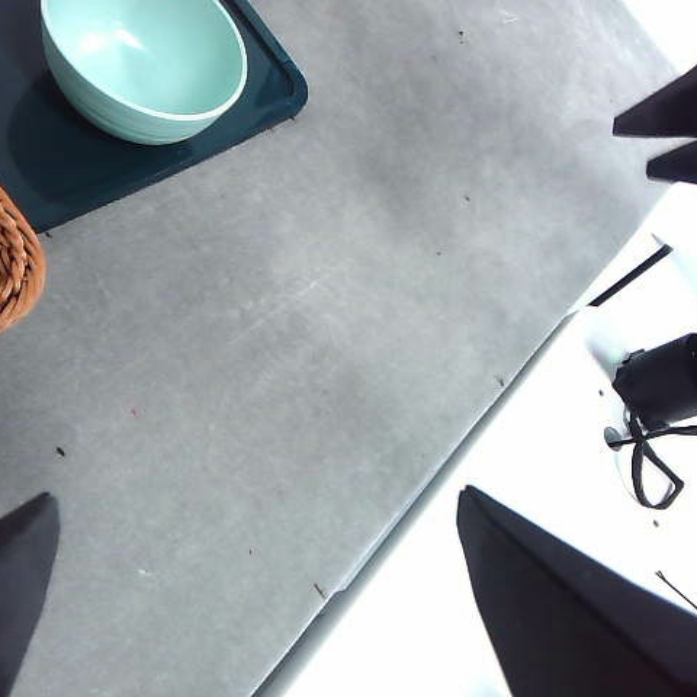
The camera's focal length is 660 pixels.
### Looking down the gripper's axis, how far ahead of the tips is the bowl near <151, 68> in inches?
Roughly 14.6 inches ahead of the tips.

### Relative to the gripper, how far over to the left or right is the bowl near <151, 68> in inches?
From here, 2.9 inches left.

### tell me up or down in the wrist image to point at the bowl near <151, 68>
Move the hand up.

